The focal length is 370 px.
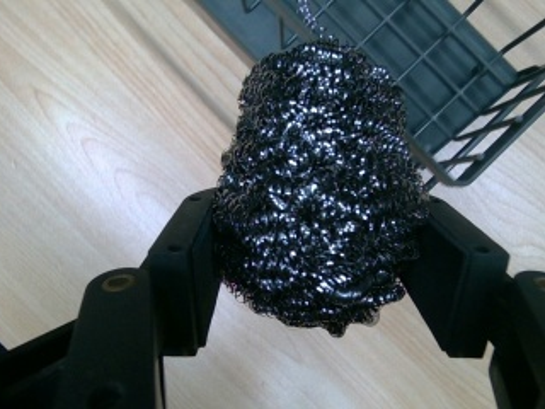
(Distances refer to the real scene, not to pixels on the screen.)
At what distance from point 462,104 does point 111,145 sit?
21.5 cm

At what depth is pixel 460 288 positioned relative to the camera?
7.3cm

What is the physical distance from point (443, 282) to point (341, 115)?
42mm

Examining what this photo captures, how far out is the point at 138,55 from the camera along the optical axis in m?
0.24

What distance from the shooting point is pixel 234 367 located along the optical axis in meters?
0.24

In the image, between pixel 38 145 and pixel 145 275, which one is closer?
pixel 145 275

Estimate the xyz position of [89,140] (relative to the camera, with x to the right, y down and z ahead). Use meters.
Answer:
(-0.120, -0.042, 0.244)

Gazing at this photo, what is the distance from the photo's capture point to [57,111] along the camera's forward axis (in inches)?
9.65

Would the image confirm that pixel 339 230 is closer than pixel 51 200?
Yes

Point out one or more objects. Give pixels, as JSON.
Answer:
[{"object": "dark wire basket", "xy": [516, 77]}]

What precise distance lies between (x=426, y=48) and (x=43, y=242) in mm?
266

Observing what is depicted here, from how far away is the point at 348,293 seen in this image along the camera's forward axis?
7.0 centimetres

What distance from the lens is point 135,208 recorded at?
0.24 m

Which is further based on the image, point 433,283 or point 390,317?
point 390,317

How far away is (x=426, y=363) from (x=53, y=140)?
284 millimetres

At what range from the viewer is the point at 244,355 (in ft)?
0.79

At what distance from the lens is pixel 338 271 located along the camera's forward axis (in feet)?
0.23

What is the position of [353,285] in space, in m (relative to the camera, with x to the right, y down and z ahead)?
(0.015, 0.015, 0.070)
